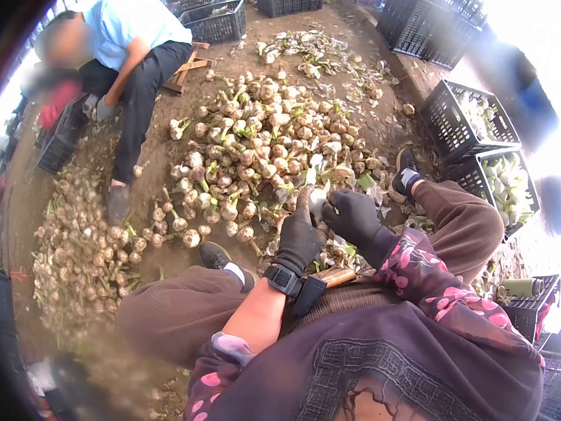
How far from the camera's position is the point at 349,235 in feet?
1.156

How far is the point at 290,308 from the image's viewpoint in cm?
32.1

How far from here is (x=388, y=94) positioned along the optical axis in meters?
0.859

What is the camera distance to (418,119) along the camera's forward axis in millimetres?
801

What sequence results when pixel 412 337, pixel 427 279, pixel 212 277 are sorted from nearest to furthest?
1. pixel 412 337
2. pixel 427 279
3. pixel 212 277

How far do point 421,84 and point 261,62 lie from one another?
0.834m

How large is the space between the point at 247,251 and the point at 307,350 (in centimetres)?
53.3

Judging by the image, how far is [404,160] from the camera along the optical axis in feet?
2.286

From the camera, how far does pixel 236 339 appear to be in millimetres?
270

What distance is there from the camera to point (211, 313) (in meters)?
0.330

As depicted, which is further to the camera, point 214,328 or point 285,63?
point 285,63

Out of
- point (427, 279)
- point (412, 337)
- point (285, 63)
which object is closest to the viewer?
point (412, 337)

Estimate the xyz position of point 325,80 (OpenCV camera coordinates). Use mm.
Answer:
(201, -629, 889)

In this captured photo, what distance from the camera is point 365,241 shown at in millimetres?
337

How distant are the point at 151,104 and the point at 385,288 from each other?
927 millimetres

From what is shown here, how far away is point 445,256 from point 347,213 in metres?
0.241

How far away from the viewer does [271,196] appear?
73.9 cm

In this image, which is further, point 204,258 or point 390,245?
point 204,258

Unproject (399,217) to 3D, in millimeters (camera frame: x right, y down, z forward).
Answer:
(434, 24, 704)

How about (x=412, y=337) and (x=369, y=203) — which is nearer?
(x=412, y=337)

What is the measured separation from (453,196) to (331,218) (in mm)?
372

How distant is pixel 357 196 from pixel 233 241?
0.486 meters

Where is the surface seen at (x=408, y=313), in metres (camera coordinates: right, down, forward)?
(0.135, 0.112, 0.184)
